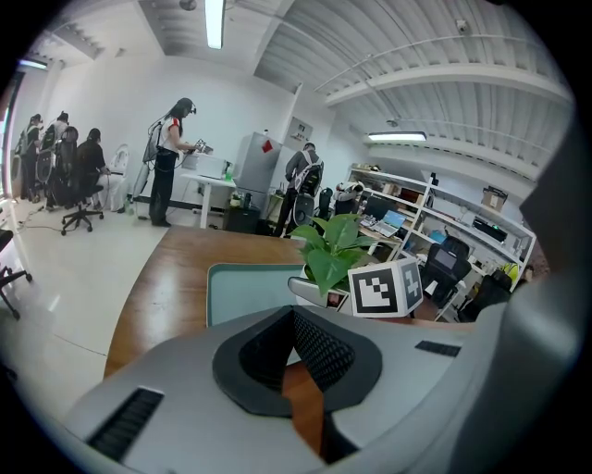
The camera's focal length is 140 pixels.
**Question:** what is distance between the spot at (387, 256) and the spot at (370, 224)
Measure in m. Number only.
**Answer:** 0.89

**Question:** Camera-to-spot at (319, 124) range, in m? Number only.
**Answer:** 2.37

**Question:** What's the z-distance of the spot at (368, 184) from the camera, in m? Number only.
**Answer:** 3.48

